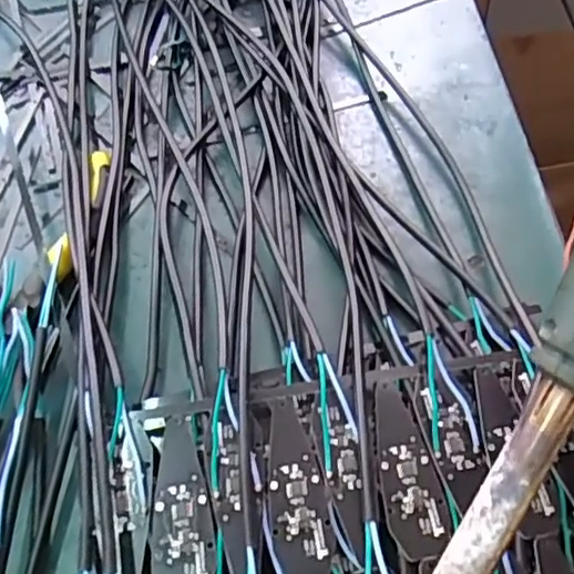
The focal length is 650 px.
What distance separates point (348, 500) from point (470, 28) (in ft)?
1.077

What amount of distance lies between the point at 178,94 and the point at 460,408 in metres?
0.255

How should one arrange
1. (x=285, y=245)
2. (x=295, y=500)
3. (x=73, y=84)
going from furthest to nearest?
(x=73, y=84) → (x=285, y=245) → (x=295, y=500)

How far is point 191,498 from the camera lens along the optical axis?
25.8 centimetres

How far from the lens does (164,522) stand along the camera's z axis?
25.5 centimetres

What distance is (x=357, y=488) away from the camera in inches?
10.14

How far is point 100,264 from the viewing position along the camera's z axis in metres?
0.326

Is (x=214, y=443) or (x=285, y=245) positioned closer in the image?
(x=214, y=443)

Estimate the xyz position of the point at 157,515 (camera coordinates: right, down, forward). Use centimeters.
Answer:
(-4.8, 8.6, 25.6)

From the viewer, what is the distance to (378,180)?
36.5cm

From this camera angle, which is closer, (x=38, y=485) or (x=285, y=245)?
(x=38, y=485)

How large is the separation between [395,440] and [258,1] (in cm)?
32.1

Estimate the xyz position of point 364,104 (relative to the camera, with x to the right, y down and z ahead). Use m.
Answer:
(0.048, -0.114, 0.395)

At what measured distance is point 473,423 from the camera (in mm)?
267

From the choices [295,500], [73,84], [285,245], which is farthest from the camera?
[73,84]

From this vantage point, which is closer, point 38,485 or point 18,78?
point 38,485

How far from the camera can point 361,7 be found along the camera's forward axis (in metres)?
0.444

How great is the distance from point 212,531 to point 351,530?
0.052 meters

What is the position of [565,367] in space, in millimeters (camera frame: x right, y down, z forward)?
(82, 23, 190)

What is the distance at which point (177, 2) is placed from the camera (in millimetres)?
432

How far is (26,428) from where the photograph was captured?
28.2cm

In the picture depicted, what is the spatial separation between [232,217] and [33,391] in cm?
13.3

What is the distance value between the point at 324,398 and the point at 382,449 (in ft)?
0.104
